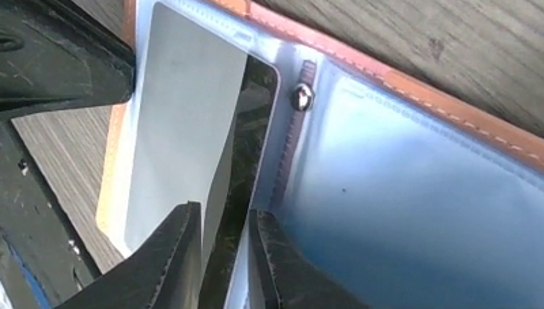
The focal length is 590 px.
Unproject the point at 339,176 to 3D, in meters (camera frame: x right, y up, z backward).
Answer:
(0.015, -0.005, -0.132)

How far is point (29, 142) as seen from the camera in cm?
27.8

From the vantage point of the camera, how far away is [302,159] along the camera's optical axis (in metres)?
0.139

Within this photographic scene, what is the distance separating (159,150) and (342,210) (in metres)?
0.068

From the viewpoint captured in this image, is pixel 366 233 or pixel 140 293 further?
pixel 366 233

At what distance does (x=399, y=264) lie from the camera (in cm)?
12.5

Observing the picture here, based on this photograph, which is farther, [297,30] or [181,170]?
[181,170]

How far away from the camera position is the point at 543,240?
0.102 m

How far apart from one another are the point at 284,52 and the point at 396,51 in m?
0.027

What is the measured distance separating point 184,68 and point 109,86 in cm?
2.9

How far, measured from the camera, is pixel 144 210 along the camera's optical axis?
0.625ft

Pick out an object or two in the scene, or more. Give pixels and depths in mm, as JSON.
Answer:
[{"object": "dark grey credit card", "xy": [181, 124], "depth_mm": 167}]

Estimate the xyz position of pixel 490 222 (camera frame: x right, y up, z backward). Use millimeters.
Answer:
(39, -12, -109)

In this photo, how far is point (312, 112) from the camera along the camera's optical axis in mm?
134

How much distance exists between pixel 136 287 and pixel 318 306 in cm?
2.8

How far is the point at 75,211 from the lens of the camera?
0.830ft

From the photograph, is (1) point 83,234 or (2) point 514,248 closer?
(2) point 514,248

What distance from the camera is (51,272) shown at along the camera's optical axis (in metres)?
0.288
